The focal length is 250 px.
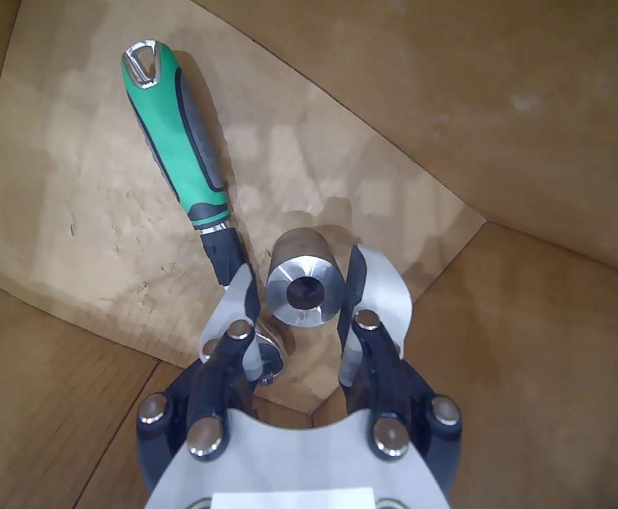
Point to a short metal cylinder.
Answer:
[301,291]

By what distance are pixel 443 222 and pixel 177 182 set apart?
0.17 m

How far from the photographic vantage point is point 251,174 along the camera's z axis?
0.15 meters

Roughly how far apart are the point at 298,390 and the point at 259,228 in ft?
0.49

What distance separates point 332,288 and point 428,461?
0.07m

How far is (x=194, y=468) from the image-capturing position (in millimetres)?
61

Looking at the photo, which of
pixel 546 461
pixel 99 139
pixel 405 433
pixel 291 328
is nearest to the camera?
pixel 405 433

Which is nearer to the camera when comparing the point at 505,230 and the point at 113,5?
the point at 113,5

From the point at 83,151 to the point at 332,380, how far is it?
9.45 inches

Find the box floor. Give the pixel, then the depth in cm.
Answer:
(81, 200), 14.7 cm

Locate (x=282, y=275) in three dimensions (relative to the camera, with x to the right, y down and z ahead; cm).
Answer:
(-1.3, 1.1, 11.7)

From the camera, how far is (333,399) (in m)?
0.22

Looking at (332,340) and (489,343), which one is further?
(332,340)

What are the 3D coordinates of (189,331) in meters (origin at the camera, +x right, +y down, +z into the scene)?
(-0.090, 0.059, 0.188)

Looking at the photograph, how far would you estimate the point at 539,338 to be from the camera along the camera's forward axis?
0.12 meters

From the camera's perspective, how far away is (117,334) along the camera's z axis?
0.608 feet

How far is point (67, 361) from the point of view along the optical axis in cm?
16.4

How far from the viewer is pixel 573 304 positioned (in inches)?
4.32

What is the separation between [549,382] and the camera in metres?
0.11
